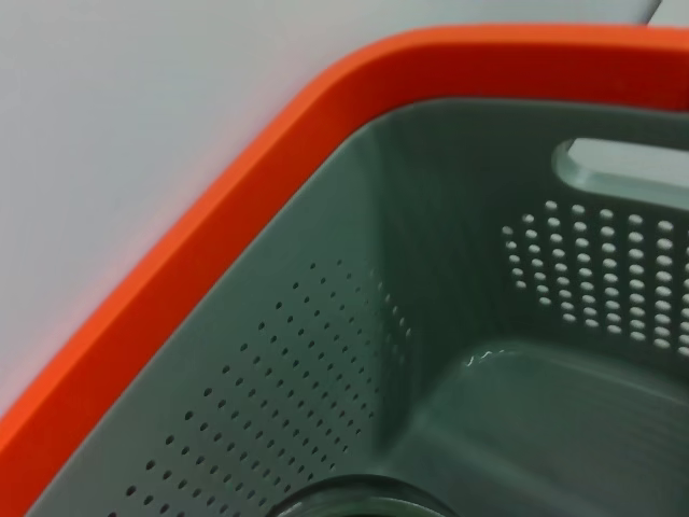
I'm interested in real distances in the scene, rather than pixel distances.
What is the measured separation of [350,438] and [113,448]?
131mm

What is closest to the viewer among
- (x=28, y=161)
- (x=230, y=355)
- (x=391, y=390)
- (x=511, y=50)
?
(x=28, y=161)

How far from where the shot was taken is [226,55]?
0.208 m

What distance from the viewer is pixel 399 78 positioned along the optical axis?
0.228 m

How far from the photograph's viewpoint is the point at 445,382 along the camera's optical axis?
13.77 inches

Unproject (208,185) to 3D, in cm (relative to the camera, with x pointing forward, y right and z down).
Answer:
(21.7, -4.3, -2.5)

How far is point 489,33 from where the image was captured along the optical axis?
20.7 cm

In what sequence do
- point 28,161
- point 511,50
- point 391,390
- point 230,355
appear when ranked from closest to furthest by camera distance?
point 28,161 < point 511,50 < point 230,355 < point 391,390

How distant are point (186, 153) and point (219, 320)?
58 millimetres

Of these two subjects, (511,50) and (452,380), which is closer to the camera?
(511,50)

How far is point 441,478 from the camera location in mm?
325

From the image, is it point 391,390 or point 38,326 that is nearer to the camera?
point 38,326

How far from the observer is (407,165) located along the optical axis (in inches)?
10.02

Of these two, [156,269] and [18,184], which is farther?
[156,269]

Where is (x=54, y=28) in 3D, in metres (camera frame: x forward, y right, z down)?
(0.167, -0.072, -0.059)

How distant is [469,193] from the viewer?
264 mm

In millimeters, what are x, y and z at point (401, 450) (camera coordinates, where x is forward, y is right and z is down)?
(340, 33, 97)

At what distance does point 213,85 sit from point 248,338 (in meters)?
0.090

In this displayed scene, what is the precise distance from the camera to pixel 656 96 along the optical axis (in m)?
0.191

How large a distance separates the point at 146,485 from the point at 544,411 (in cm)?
19.3

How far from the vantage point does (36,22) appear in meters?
0.164

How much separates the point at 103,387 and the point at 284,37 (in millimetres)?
128

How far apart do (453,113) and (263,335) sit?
0.350ft
